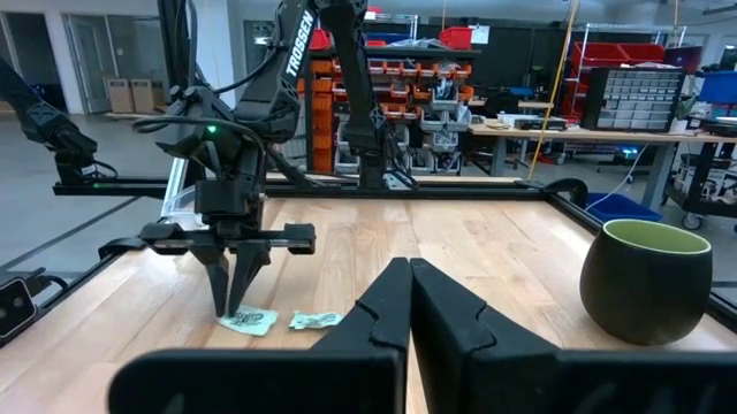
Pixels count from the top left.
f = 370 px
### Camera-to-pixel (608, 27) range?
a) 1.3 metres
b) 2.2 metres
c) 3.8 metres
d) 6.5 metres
c)

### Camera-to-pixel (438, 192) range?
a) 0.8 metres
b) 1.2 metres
a)

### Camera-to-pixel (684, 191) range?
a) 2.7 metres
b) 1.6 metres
a)

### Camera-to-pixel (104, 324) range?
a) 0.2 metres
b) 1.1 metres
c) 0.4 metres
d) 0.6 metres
c)

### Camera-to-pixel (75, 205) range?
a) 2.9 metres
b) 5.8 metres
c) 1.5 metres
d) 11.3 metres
a)

